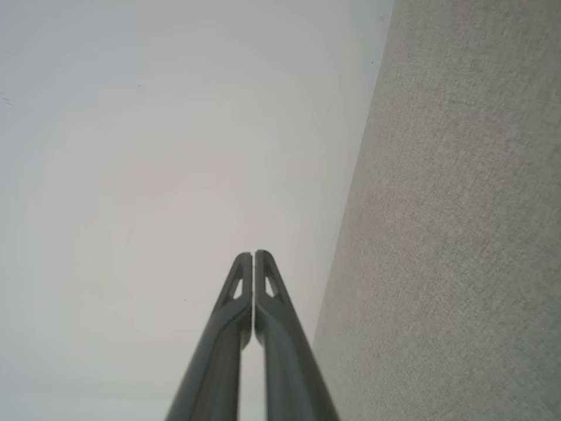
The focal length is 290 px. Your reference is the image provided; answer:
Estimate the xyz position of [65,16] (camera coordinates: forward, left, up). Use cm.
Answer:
(41.3, 34.2, 31.2)

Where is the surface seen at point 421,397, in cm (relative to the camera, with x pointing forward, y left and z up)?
(23.2, -10.8, -14.4)

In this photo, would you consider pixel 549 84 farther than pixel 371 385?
No

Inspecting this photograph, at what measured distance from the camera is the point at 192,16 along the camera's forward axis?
1.484ft

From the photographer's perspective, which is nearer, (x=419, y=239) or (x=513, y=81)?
(x=513, y=81)

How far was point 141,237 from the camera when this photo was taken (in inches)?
23.62

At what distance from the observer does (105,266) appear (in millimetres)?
615

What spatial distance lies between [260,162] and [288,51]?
0.20 m

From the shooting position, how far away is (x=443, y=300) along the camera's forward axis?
0.695ft

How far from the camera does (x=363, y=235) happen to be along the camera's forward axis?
1.167 feet

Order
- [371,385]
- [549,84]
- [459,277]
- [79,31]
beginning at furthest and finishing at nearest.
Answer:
[79,31], [371,385], [459,277], [549,84]

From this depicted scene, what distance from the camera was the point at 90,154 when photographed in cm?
50.9

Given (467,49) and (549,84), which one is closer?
(549,84)

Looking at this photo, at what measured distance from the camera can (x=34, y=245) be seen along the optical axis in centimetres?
56.4

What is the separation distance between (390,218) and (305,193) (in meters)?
0.33

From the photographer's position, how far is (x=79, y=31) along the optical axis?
1.399 ft

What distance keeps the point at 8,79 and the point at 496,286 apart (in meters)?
0.69

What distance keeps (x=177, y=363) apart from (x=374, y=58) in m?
0.87

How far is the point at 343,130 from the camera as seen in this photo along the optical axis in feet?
1.88

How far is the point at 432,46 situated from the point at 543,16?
101 mm

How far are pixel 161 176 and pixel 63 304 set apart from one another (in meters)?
0.42

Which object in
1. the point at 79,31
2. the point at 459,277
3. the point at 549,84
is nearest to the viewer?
the point at 549,84

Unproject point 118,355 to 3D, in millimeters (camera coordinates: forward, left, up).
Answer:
(735, 438, -395)
